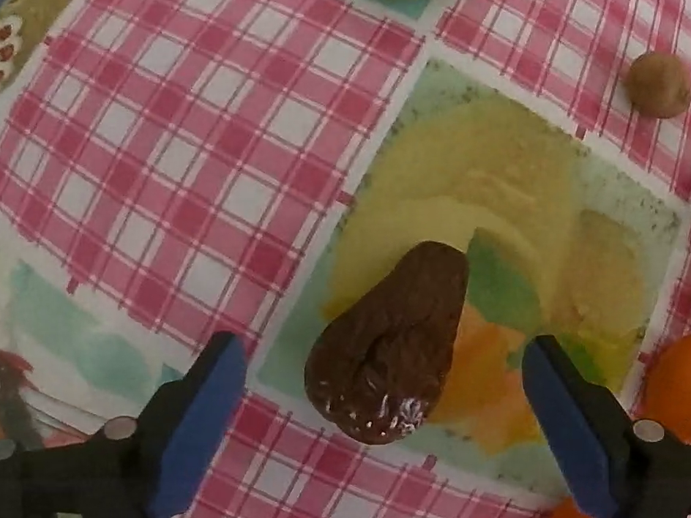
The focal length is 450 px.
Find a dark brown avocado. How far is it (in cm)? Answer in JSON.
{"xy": [390, 352], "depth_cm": 9.5}
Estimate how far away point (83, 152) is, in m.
0.116
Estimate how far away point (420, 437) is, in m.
0.117
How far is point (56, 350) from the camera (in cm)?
10.6
